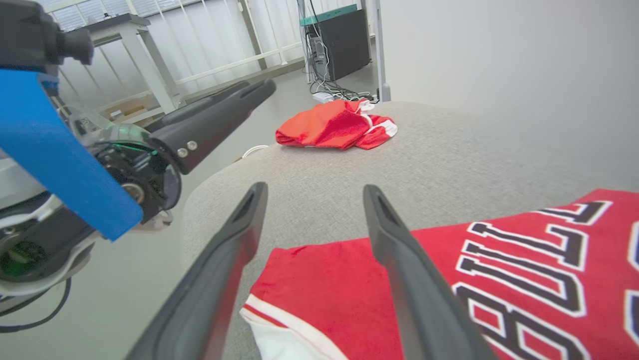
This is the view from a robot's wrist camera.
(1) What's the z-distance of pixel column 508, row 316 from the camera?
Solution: 123 millimeters, roughly.
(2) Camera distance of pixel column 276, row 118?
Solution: It's 1821 millimeters away.
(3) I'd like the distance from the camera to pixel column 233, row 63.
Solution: It's roughly 2653 millimeters from the lens.
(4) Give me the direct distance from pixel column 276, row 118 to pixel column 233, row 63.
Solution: My estimate is 1307 millimeters.
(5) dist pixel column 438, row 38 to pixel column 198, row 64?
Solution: Somewhere around 2537 millimeters.
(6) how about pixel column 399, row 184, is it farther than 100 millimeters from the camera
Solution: yes
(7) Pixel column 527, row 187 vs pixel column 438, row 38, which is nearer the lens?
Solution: Pixel column 527, row 187.
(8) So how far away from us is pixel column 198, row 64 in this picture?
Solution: Close to 2523 millimeters.
